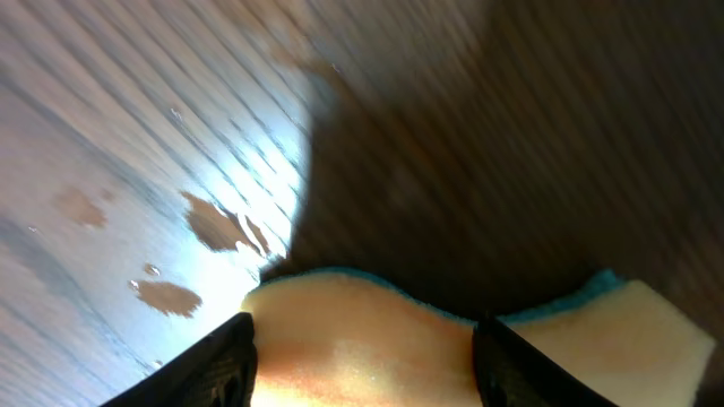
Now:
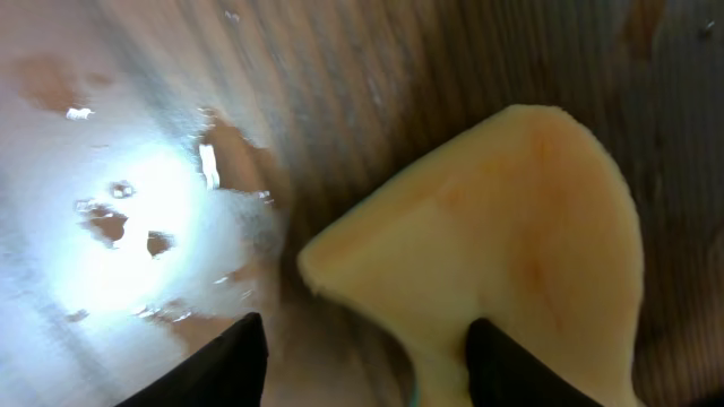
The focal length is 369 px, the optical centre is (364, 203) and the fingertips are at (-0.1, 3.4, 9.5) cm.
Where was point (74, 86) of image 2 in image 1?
[95, 202]
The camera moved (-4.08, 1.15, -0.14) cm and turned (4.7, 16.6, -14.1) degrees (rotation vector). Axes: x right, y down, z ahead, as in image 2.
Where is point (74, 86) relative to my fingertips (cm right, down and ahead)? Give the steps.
Same point in image 1: (95, 202)
Lens distortion: small
Without the rotation = (95, 202) rotated by (-4.7, -16.6, 14.1) degrees = (-108, 134)
Shift in x = -108 - 74 = -182 px
Pixels from centre = -108 - 364 = -472 px
Depth = (focal length * move right - pixels from centre * move ahead) / shift = (369 * (-4.08) - (-472) * (-0.14)) / (-182) = (-1505.52 - 66.08) / (-182) = -1571.6 / (-182) = 8.6 cm
Right of the camera ≈ -6.9 cm
Down from the camera ≈ -2.8 cm
Offset = (right, down, depth) - fingertips = (-6.9, -2.8, 8.6) - (-0.1, 3.4, 9.5) = (-6.8, -6.2, -0.9) cm
Would the fingertips close on that exact spot? no
